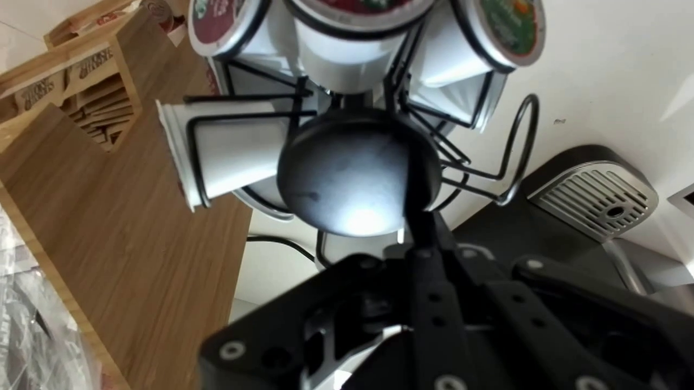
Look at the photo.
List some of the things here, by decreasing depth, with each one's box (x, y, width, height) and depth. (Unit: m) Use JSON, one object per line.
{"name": "brown sugar packet", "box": [14, 70, 51, 43], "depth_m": 0.318}
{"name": "brown sugar packet", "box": [65, 48, 53, 48], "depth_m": 0.302}
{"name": "wooden organizer box", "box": [0, 8, 175, 144], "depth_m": 0.294}
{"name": "clear plastic wrapper", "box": [0, 208, 101, 182], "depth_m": 0.220}
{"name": "coffee pod", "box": [410, 72, 97, 60], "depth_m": 0.204}
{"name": "coffee pod", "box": [157, 101, 129, 110], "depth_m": 0.160}
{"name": "coffee pod", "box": [412, 0, 134, 88], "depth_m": 0.148}
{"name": "coffee pod", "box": [188, 0, 112, 76], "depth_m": 0.147}
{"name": "coffee pod", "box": [284, 0, 151, 94], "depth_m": 0.120}

